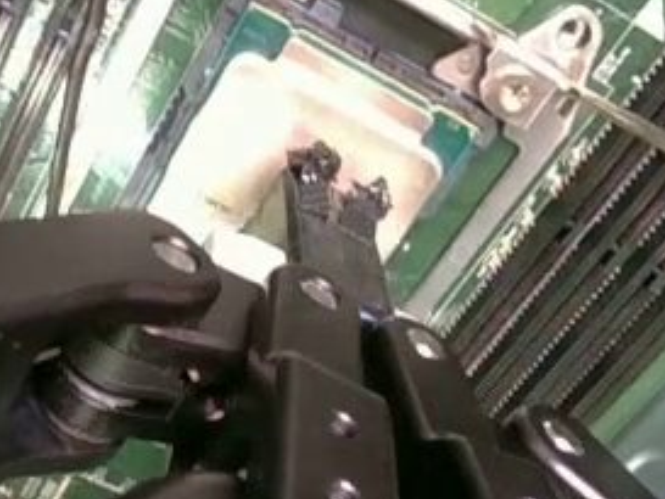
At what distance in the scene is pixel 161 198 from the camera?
0.169 m

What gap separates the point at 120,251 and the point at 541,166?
9.3cm

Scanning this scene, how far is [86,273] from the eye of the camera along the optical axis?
0.101 meters

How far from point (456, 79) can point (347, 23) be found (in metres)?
0.021

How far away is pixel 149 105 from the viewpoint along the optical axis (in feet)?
0.548

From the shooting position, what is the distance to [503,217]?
0.597 ft

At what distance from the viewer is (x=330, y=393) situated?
10.1 centimetres

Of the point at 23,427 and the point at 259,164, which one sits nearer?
the point at 23,427

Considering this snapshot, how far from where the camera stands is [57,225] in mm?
106

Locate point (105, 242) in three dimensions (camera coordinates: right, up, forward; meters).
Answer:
(-0.026, 0.001, 0.109)

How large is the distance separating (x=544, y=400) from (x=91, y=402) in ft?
0.385

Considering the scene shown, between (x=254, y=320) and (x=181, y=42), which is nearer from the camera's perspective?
(x=254, y=320)

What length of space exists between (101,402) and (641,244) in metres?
0.117

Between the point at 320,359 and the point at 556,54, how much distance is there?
80mm

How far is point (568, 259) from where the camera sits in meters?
0.186

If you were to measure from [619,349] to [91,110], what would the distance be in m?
0.112

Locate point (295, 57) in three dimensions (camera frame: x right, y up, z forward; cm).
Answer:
(-0.6, 3.1, 15.8)

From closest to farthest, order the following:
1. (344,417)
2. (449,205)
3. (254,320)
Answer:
(344,417)
(254,320)
(449,205)

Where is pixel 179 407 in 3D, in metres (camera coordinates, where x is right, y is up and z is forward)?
(-0.019, -0.019, 0.114)

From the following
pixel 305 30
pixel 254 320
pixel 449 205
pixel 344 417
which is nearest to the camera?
pixel 344 417

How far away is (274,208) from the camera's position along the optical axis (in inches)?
6.36

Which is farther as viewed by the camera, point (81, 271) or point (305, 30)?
point (305, 30)

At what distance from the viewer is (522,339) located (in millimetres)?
193
